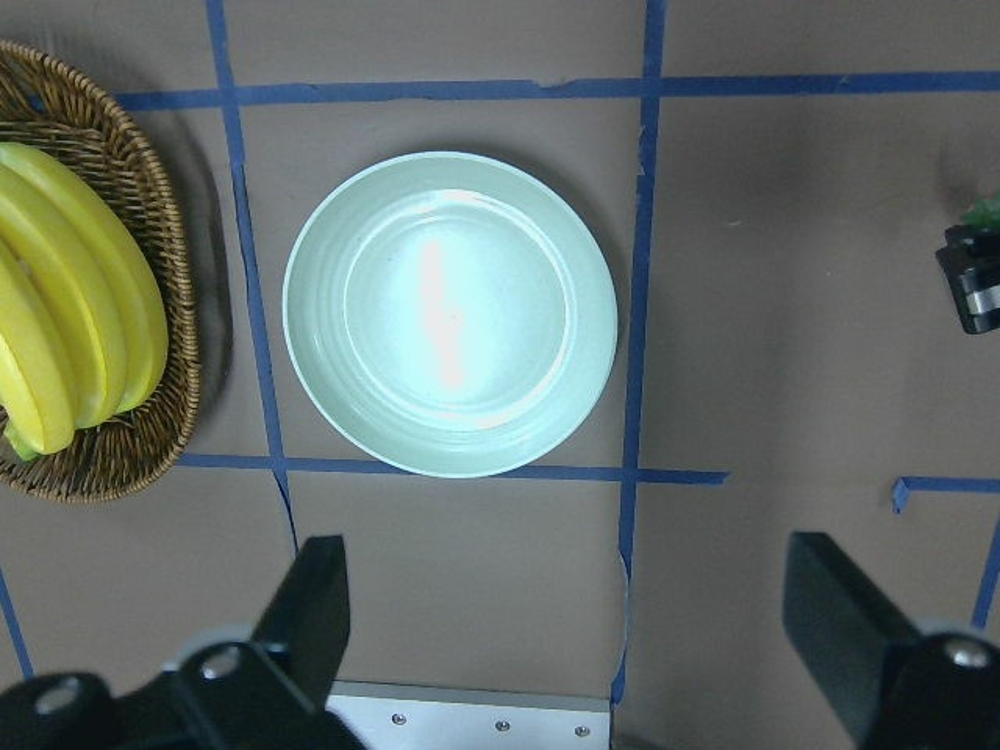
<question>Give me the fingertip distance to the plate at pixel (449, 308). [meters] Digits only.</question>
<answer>0.295</answer>
